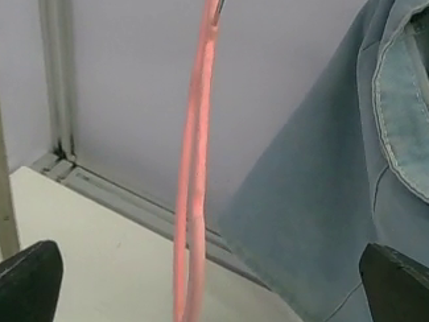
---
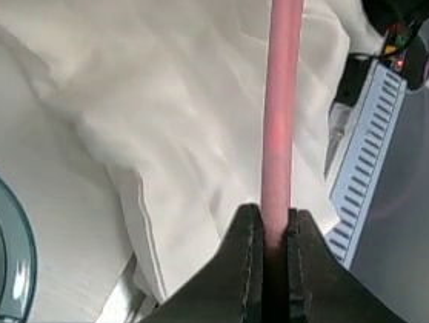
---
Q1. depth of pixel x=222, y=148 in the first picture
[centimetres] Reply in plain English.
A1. As far as I can tell, pixel x=222, y=148 in the first picture is 74.2 cm from the camera.

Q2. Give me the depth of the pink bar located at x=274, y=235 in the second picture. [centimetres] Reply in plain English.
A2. The camera's distance to the pink bar located at x=274, y=235 in the second picture comes out to 12.1 cm.

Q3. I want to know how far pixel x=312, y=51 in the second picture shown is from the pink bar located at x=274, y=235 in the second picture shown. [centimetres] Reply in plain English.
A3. The actual distance between pixel x=312, y=51 in the second picture shown and the pink bar located at x=274, y=235 in the second picture shown is close to 43.3 cm.

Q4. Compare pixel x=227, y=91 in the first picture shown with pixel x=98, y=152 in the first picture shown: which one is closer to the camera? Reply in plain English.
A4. Of pixel x=227, y=91 in the first picture shown and pixel x=98, y=152 in the first picture shown, the camera is closer to pixel x=227, y=91 in the first picture shown.

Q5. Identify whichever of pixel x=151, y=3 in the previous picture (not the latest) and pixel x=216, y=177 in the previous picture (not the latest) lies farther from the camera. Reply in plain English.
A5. Of pixel x=151, y=3 in the previous picture (not the latest) and pixel x=216, y=177 in the previous picture (not the latest), the more distant from the viewpoint is pixel x=216, y=177 in the previous picture (not the latest).

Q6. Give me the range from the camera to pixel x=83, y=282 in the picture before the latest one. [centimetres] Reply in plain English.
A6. The estimated depth of pixel x=83, y=282 in the picture before the latest one from the camera is 68.0 cm.

